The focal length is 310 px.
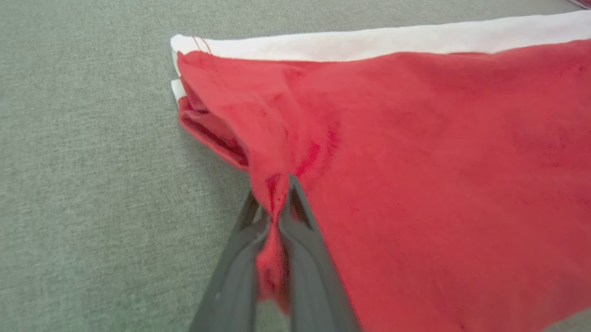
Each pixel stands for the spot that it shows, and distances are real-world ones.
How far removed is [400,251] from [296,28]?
169 mm

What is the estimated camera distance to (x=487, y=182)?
17.7 cm

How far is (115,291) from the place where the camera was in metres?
0.108

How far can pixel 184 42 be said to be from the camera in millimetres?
188

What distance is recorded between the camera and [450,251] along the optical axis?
14.6 centimetres

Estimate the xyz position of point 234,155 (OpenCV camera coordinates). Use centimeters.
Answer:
(-2.9, -0.5, 13.9)

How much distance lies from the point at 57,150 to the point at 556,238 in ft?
0.848

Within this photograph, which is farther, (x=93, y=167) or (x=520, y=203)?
(x=520, y=203)

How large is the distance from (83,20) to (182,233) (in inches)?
6.86

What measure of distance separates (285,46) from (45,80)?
144mm

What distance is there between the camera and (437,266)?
141 mm

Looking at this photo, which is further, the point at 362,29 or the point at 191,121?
the point at 362,29

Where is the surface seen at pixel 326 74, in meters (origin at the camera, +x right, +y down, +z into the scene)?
(0.019, -0.056, 0.189)

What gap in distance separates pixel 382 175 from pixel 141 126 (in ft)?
0.417

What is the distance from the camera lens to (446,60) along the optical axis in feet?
0.682

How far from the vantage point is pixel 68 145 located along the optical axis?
0.445 ft

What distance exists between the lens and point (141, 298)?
109 mm

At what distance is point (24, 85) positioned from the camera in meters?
0.151

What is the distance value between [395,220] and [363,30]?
0.146 metres

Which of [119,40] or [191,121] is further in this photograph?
[119,40]

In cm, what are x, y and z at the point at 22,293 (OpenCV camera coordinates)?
(-10.3, 4.8, 10.1)

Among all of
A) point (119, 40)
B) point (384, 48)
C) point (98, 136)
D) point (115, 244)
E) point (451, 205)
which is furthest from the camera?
point (384, 48)

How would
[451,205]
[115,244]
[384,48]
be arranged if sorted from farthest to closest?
1. [384,48]
2. [451,205]
3. [115,244]
